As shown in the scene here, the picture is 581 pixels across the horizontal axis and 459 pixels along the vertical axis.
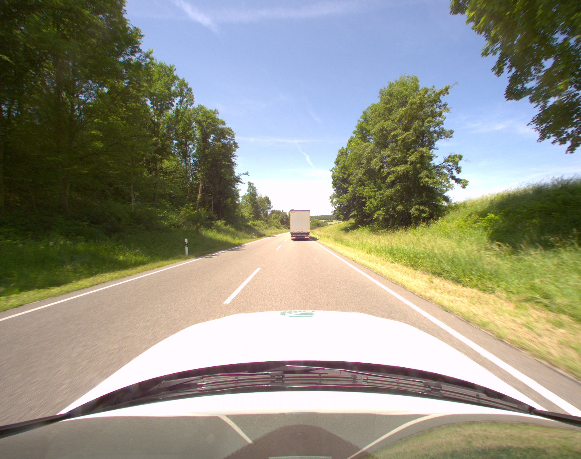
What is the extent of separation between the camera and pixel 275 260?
10.7 meters

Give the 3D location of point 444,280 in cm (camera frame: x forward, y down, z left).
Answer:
(654, 154, -451)

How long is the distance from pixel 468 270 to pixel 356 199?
93.3ft

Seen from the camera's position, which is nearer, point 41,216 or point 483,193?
point 41,216

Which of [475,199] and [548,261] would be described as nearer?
[548,261]

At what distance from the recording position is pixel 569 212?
846 centimetres

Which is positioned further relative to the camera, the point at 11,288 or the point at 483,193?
the point at 483,193

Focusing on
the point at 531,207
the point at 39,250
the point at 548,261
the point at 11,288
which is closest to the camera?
the point at 548,261

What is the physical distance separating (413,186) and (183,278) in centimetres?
1904

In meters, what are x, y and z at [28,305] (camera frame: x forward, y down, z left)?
(4.63, 1.62, 5.66)

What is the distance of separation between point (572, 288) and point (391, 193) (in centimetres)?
1550

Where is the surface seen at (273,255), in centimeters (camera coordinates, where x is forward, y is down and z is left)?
(1285, 160, 127)

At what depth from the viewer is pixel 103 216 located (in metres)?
17.9

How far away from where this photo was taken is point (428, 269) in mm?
7609

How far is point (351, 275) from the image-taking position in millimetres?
7098

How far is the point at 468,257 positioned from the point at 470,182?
14.1m

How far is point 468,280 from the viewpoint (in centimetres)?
591

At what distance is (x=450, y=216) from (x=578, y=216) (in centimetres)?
864

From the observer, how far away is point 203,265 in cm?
963

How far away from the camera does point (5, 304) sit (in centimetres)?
464

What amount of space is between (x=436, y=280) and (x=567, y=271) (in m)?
2.52

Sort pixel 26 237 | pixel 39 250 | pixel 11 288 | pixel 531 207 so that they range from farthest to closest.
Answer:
1. pixel 26 237
2. pixel 531 207
3. pixel 39 250
4. pixel 11 288

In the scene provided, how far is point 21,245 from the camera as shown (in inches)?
396
